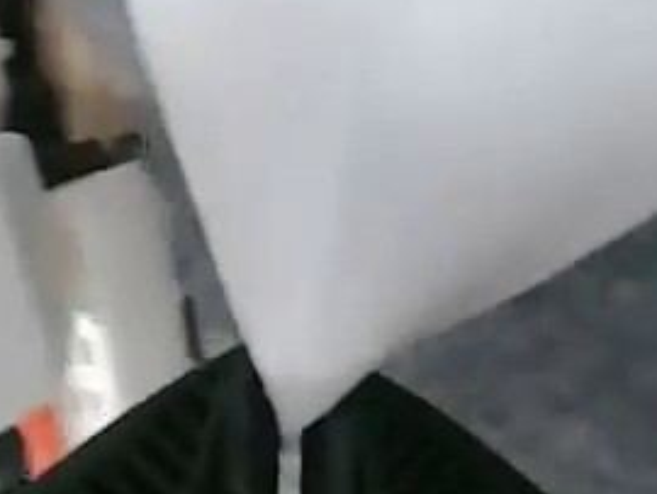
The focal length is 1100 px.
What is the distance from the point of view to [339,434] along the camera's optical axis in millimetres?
121

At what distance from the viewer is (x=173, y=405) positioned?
12.0 cm

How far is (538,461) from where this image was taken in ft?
0.463

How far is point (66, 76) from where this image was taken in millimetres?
196

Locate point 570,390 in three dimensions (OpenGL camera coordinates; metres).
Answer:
(0.028, -0.017, -0.130)

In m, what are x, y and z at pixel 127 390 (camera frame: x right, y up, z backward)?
(-0.033, -0.024, -0.186)

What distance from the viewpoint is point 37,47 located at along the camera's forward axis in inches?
7.83

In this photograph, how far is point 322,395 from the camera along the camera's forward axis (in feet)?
0.427

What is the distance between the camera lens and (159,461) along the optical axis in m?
0.112

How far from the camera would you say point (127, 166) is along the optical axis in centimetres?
18.3

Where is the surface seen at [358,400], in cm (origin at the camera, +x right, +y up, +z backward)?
(0.3, -1.7, -12.5)

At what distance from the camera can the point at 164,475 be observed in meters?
0.110

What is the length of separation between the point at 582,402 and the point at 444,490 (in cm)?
2.9
